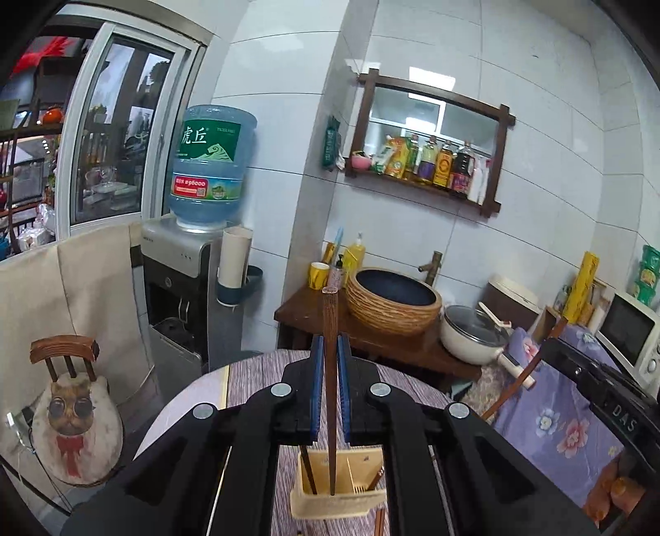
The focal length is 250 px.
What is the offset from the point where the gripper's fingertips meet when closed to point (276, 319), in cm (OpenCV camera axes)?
(-19.4, 12.0, 76.3)

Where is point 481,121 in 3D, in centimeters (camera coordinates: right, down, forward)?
(71.1, -73.2, 87.0)

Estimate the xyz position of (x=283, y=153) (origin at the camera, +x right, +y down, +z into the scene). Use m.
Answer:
(-0.161, -0.419, 0.781)

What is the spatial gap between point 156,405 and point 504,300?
1671mm

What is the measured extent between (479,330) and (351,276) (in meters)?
0.52

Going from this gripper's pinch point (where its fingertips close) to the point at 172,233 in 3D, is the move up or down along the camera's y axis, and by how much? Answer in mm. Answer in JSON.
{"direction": "up", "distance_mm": 167}

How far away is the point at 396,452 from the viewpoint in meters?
0.05

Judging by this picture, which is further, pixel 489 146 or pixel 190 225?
pixel 489 146

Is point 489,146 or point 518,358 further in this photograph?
point 489,146

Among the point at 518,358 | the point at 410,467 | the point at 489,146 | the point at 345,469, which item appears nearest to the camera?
the point at 410,467

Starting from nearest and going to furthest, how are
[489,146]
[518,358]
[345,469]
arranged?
[345,469] < [518,358] < [489,146]

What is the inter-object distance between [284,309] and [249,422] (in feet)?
2.84

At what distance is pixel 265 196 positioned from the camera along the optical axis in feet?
2.77

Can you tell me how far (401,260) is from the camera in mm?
1174

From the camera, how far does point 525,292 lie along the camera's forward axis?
0.87m

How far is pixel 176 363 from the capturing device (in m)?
0.82

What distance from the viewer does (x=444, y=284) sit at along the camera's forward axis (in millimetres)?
1149

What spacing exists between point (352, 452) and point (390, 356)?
1.808ft

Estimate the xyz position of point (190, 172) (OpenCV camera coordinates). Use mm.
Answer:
(-416, -308, 622)

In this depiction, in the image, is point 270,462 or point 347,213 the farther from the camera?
point 347,213

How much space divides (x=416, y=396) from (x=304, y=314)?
48.6cm

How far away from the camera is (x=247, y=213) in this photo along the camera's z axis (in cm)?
87.8

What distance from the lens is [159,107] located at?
590 mm

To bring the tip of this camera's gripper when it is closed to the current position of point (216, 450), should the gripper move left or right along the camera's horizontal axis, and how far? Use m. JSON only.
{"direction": "left", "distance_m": 0.033}

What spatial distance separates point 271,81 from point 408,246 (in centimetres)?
93.1

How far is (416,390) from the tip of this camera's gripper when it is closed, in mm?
621

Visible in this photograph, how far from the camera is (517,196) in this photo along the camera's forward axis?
0.93 m
